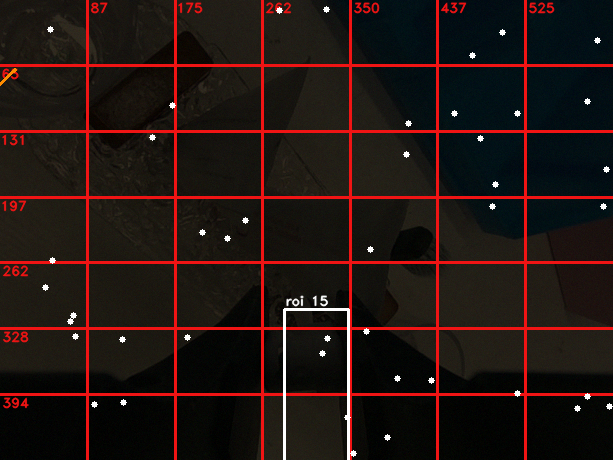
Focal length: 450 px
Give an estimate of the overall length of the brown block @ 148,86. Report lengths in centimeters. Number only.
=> 5.8
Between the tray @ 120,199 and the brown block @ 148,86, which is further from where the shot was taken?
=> tray
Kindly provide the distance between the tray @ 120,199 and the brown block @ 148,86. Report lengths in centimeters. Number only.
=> 9.9
